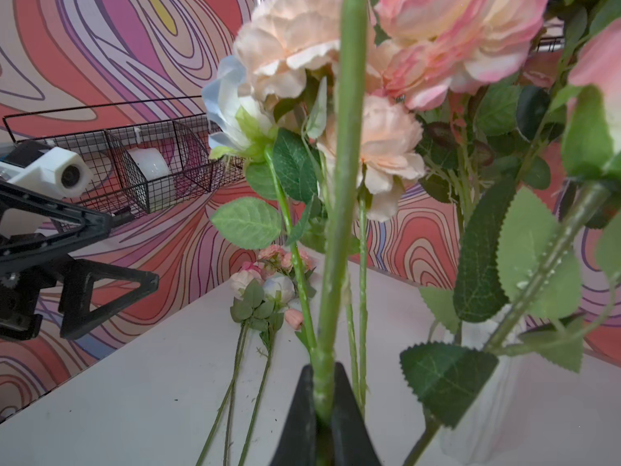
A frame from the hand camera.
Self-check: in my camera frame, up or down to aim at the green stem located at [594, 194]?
up
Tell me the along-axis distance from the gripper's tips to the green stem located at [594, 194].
~1.2 inches
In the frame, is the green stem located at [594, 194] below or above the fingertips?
above
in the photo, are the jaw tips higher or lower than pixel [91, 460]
higher
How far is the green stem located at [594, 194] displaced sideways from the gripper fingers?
right 4.0 inches
